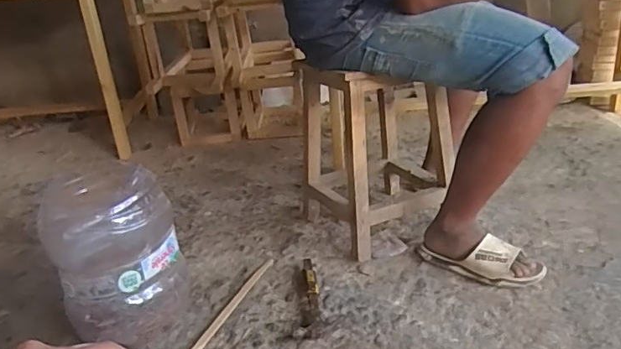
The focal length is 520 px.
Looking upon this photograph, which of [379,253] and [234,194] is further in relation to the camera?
[234,194]

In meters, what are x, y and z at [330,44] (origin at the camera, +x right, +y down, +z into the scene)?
(0.042, -0.277, 1.099)

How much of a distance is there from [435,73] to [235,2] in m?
1.361

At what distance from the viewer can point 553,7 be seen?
7.878 feet

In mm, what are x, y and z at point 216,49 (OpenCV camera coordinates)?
(-387, -512, 2114)

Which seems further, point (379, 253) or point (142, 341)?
point (379, 253)

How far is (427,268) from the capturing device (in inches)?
47.30

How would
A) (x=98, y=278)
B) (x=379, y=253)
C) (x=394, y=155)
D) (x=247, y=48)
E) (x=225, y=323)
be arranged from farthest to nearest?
(x=247, y=48), (x=394, y=155), (x=379, y=253), (x=225, y=323), (x=98, y=278)

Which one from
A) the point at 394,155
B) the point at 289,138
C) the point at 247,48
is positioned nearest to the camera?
the point at 394,155

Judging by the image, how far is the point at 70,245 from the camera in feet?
3.528

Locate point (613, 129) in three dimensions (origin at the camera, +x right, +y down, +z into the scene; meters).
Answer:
(1.118, -0.166, 1.900)

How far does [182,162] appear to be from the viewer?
203.9 centimetres

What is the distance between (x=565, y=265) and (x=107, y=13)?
2201mm

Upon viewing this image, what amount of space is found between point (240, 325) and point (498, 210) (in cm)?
79.6

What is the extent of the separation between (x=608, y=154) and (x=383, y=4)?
1100mm

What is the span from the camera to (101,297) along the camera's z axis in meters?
0.979

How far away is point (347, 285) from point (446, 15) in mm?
609

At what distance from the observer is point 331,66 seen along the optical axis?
3.713 ft

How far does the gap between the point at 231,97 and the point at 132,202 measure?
129.1 centimetres

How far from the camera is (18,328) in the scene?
1.249m

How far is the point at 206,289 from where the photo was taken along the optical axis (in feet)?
4.014

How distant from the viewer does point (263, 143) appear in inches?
86.60
